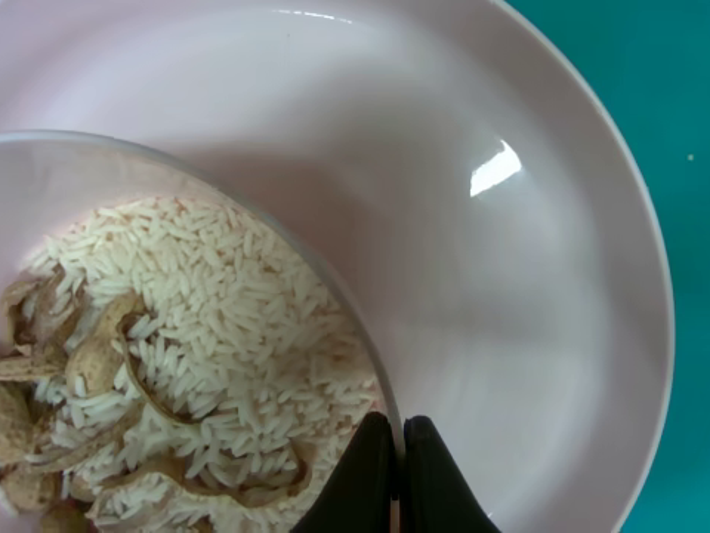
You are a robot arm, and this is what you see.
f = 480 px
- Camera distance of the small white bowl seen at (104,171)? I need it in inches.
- Maybe 4.5 in.
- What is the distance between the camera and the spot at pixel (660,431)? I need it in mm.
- Maybe 117 mm.
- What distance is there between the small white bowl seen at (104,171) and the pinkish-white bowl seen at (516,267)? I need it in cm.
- About 10.0 cm.
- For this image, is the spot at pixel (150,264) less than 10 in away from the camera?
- yes
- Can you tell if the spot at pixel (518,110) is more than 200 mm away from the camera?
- no
